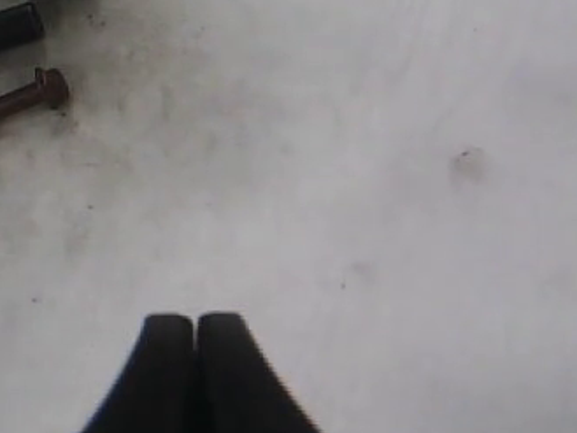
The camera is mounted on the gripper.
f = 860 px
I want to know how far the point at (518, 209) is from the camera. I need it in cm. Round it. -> ~37 centimetres
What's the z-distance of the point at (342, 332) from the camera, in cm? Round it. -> ~36 centimetres
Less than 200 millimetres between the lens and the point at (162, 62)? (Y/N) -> N
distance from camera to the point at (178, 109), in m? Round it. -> ~0.38 metres
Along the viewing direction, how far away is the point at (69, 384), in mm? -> ~353 millimetres
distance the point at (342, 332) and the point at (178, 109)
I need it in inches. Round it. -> ~5 inches
